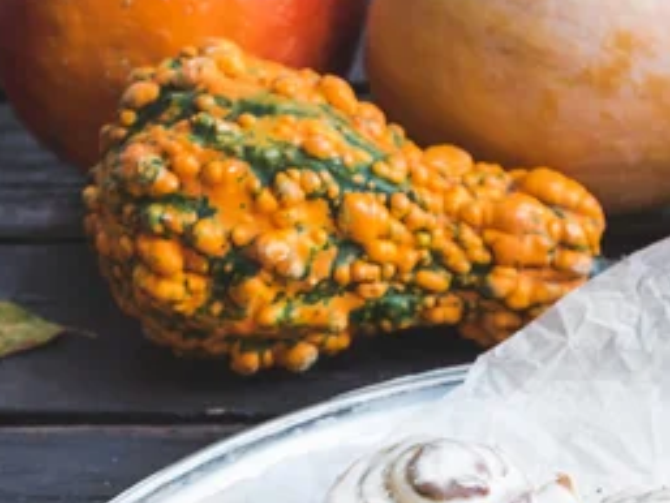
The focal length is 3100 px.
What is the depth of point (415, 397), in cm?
98.7
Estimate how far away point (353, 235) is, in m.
1.02
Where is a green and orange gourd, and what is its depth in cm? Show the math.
Location: (311, 220)
Endpoints: (92, 183), (593, 261)
Apparent span = sqrt((593 - 92)^2 + (261 - 183)^2) = 507 px
Actual span: about 16.7 cm
Depth = focal length * actual span / apparent span = 3100 * 16.7 / 507 = 102.1 cm
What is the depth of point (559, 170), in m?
1.09
